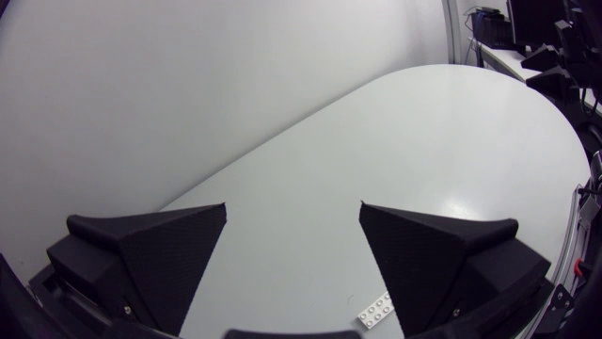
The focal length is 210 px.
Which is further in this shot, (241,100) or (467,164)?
(241,100)

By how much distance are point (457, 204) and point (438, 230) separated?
1.295ft

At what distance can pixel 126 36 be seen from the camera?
38.9cm

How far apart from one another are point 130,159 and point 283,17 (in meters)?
0.665

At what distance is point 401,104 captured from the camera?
24.71 inches

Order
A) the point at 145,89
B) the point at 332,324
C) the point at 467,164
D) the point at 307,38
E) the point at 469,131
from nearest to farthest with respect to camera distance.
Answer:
the point at 332,324 < the point at 467,164 < the point at 469,131 < the point at 145,89 < the point at 307,38

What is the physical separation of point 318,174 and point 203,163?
392 millimetres

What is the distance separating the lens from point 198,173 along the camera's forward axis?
0.686 metres

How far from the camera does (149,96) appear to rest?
50.3cm

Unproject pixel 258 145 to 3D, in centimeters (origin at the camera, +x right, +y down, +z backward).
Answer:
(-11.4, -2.7, -74.3)

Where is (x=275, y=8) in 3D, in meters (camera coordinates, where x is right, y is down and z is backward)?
(-0.048, -0.445, -0.548)

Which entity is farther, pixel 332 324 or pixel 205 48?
pixel 205 48

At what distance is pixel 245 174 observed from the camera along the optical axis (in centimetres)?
63.7

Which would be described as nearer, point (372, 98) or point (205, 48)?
point (205, 48)

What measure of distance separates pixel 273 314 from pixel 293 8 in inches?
31.18

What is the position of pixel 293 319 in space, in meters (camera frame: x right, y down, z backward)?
(0.005, 0.279, -0.280)

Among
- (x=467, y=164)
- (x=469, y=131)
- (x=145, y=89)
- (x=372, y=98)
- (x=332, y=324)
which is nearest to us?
(x=332, y=324)

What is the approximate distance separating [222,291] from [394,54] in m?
1.086

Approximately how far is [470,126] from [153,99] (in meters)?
0.904

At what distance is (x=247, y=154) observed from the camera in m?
0.717

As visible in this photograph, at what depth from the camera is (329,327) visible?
0.252m

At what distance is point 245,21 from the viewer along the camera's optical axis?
532 mm

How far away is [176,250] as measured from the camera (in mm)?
63
